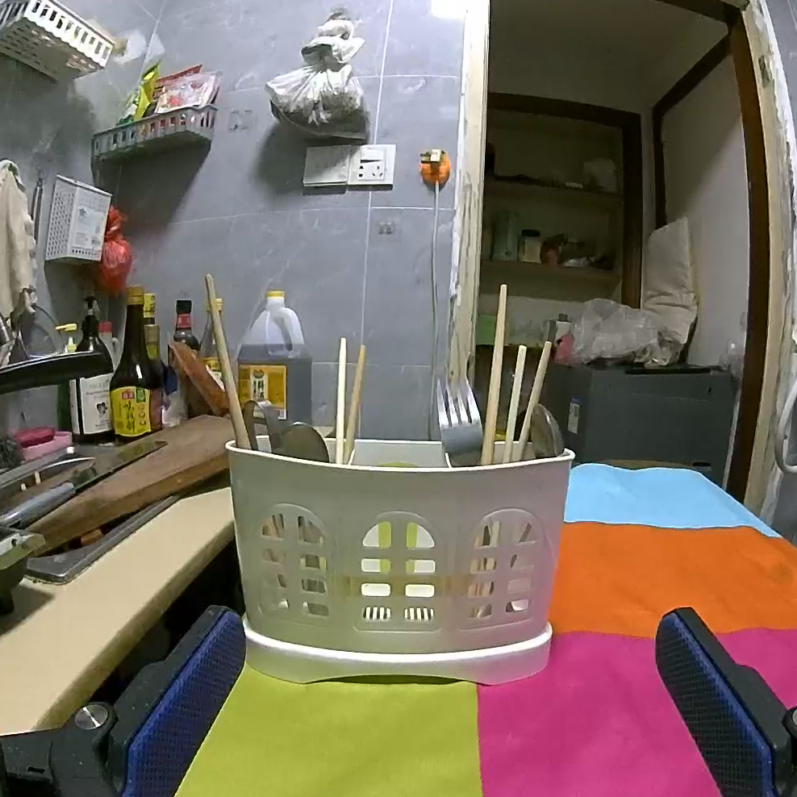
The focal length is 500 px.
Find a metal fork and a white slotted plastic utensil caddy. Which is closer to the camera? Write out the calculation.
Metal fork: pixel (460, 422), depth: about 30.0 cm
White slotted plastic utensil caddy: pixel (399, 551), depth: about 23.7 cm
Compare the depths: 23.7 < 30.0
Closer to the camera: white slotted plastic utensil caddy
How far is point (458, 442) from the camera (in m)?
0.297
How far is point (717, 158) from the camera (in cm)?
125.9
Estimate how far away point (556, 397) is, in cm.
152.4
